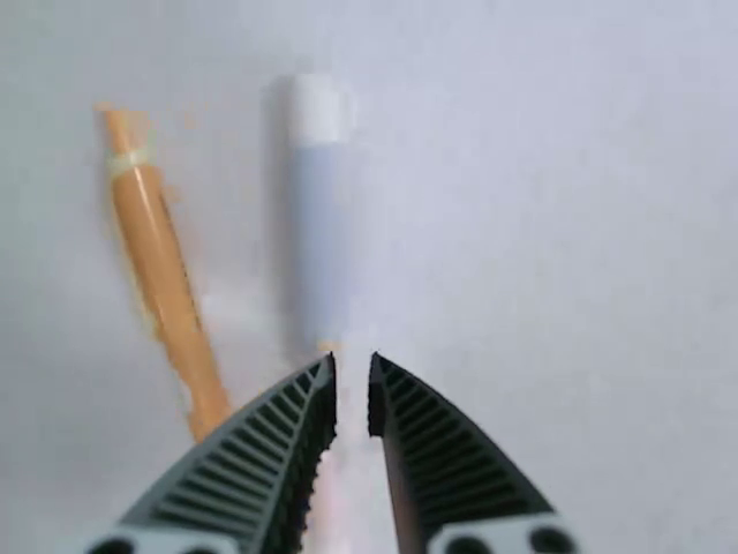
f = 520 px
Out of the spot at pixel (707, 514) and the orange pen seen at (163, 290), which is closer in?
the orange pen seen at (163, 290)
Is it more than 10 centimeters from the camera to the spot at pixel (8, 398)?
yes
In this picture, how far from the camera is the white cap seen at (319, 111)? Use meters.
0.133 meters
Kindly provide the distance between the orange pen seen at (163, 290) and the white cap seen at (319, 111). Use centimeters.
6.4 centimeters
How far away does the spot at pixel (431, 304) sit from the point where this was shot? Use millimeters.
151 millimeters
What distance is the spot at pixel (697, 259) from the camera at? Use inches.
5.9 inches
